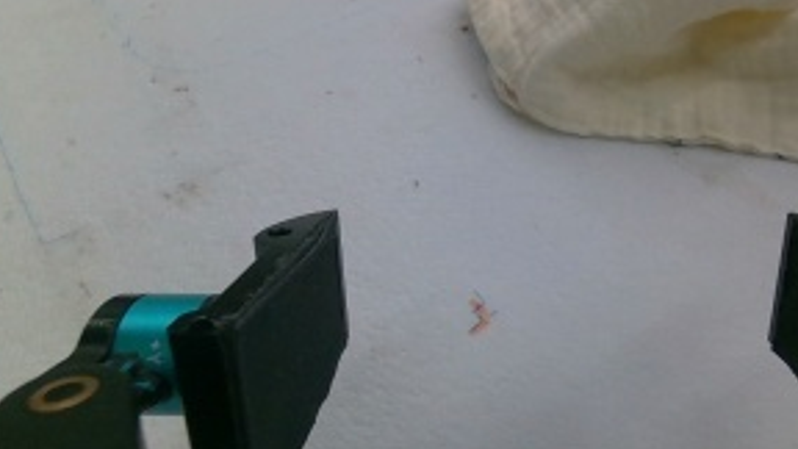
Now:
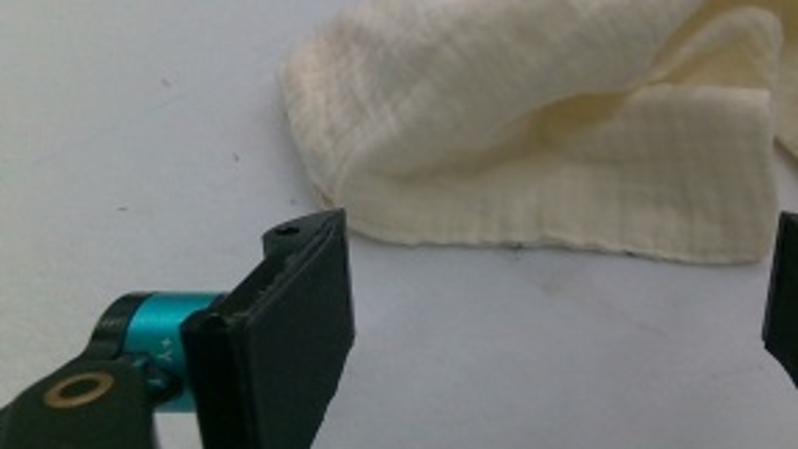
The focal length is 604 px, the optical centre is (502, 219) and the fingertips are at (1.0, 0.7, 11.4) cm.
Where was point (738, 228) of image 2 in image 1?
out of view
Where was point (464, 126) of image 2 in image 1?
[645, 27]
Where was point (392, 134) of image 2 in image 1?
[582, 29]
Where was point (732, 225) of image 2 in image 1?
out of view
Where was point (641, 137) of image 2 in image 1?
out of view
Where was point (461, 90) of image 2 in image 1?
out of view
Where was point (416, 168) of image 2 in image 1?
[593, 67]
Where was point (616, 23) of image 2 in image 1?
out of view
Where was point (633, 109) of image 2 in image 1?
[793, 26]
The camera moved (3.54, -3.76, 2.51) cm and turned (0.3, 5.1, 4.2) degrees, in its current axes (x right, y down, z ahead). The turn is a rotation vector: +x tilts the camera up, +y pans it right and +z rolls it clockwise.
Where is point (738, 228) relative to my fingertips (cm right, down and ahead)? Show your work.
Match in image 1: out of view, so can't triangulate
Depth by eye ≈ 18.5 cm
Right of the camera = (x - centre x) * depth / focal length = (738 - 502) * 18.5 / 604 = 7.2 cm
Down from the camera = (y - centre y) * depth / focal length = (228 - 219) * 18.5 / 604 = 0.3 cm
Offset = (right, down, depth) - fingertips = (7.2, 0.3, 18.5) - (1.0, 0.7, 11.4) = (6.2, -0.4, 7.1) cm
Would closing now pinch that exact spot? no
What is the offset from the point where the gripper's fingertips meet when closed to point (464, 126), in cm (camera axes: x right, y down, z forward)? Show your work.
Match in image 1: (645, 27)
Lens distortion: small
Corrected for the turn = (645, 27) rotated by (-0.3, -5.1, -4.2) degrees = (575, 26)
Parallax in x = 575 - 464 = 111 px
Pixels from centre = 575 - 502 = 73 px
Depth = (focal length * move right - pixels from centre * move ahead) / parallax = (604 * 3.54 - 73 * 2.51) / 111 = (2138.16 - 183.23) / 111 = 1954.93 / 111 = 17.6 cm
Right of the camera = (x - centre x) * depth / focal length = (464 - 502) * 17.6 / 604 = -1.1 cm
Down from the camera = (y - centre y) * depth / focal length = (126 - 219) * 17.6 / 604 = -2.7 cm
Offset = (right, down, depth) - fingertips = (-1.1, -2.7, 17.6) - (1.0, 0.7, 11.4) = (-2.1, -3.4, 6.2) cm
Would closing now pinch that exact spot? no
